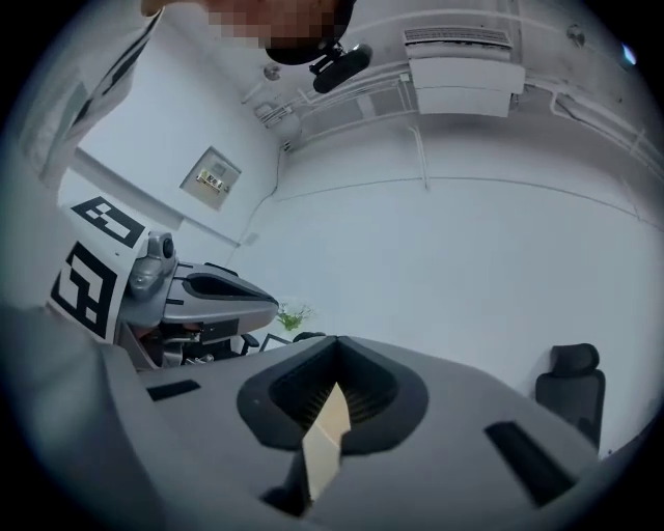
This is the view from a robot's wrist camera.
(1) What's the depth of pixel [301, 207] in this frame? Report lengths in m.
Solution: The camera is 1.443 meters from pixel [301, 207].
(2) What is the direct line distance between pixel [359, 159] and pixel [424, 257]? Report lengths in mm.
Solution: Somewhere around 1110 millimeters.
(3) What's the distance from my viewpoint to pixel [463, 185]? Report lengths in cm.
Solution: That's 80.9 centimeters.
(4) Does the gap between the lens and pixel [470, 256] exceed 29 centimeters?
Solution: yes
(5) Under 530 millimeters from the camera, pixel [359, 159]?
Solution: no
